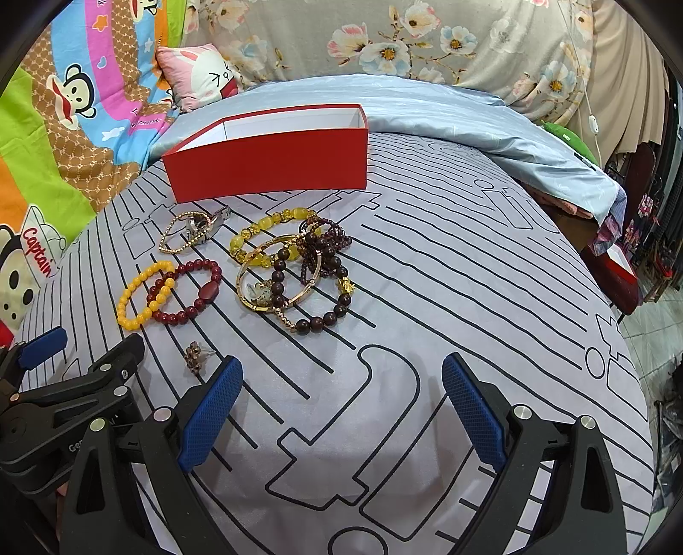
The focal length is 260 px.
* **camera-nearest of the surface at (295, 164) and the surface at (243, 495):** the surface at (243, 495)
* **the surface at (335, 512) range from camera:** 8 centimetres
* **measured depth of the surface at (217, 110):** 58 centimetres
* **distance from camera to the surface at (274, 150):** 23 centimetres
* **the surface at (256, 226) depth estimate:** 21 centimetres
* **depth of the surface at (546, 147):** 39 centimetres
